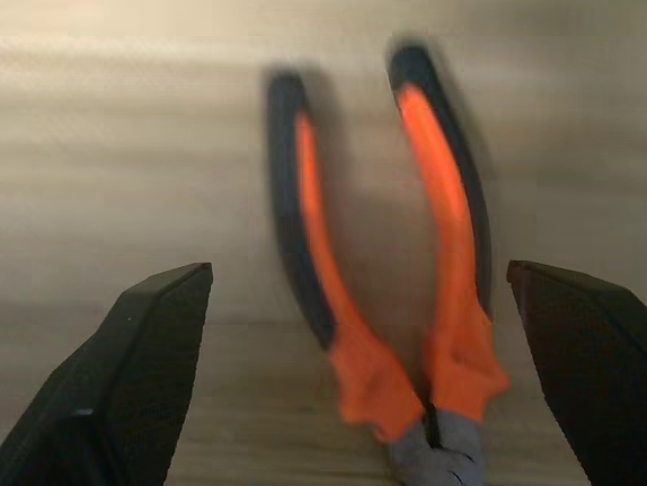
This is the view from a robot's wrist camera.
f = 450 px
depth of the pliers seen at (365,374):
12.6 cm
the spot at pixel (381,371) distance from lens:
12.6 cm
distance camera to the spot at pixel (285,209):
12.3 cm
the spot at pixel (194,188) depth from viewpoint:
13.3 cm
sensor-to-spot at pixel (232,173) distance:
13.4 cm
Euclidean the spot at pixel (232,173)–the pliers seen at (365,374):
7.1 cm
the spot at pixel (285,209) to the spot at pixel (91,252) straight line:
6.1 cm
